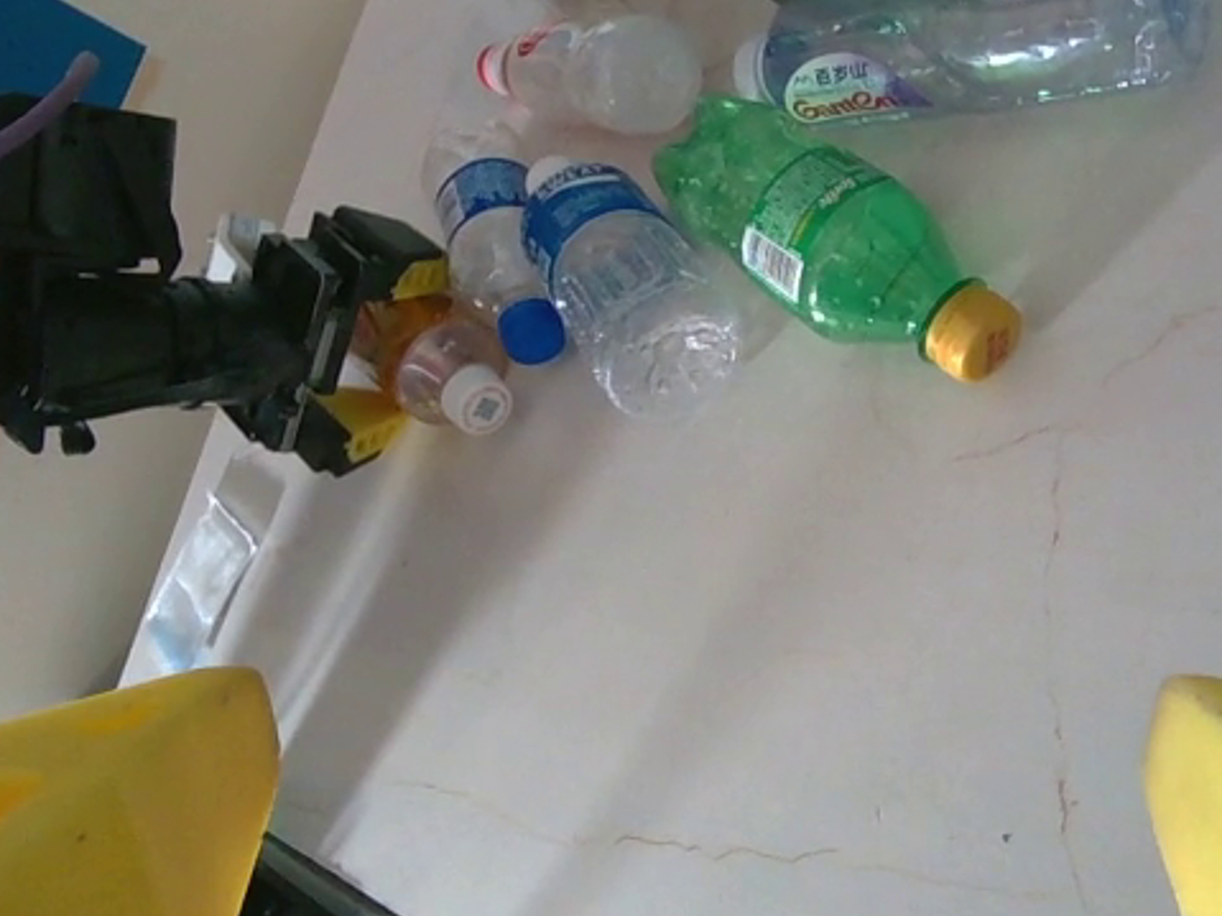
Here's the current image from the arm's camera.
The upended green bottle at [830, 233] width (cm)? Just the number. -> 5.6
